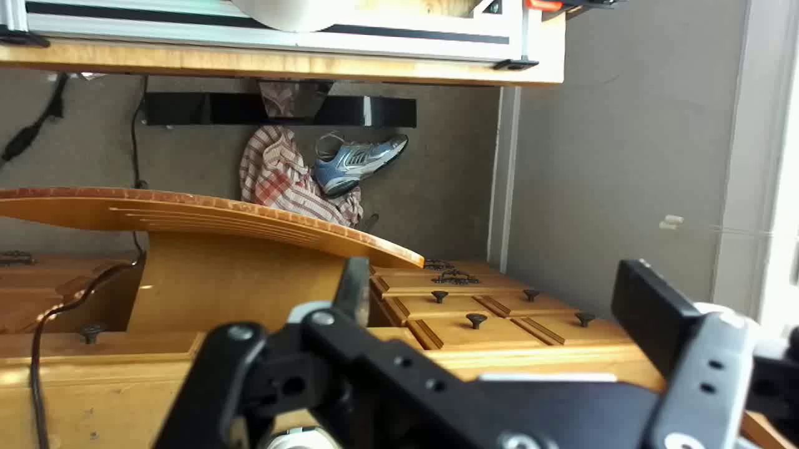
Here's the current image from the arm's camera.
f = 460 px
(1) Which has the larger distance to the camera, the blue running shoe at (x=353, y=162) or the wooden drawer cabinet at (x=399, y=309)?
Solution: That's the blue running shoe.
